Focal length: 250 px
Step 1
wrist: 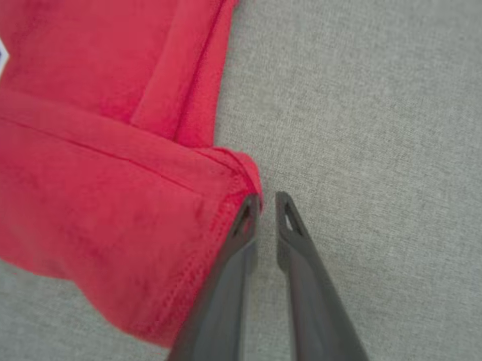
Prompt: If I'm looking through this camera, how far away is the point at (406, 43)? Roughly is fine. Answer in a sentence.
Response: I'd estimate 147 millimeters.

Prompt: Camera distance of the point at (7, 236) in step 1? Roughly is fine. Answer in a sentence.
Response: I'd estimate 117 millimeters.

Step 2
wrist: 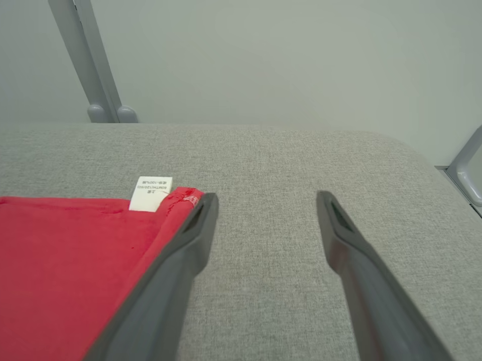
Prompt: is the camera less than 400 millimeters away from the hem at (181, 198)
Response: yes

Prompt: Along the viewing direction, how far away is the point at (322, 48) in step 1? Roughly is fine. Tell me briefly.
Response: 142 millimeters or so.

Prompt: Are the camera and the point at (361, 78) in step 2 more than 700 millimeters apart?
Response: no

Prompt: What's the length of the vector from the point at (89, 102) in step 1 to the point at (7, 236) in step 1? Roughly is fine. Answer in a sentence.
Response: They're about 73 millimeters apart.

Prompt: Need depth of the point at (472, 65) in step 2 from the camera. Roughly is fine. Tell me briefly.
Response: Close to 529 millimeters.

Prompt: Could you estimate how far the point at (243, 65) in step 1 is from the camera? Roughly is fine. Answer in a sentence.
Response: The camera is 137 millimeters from the point at (243, 65) in step 1.

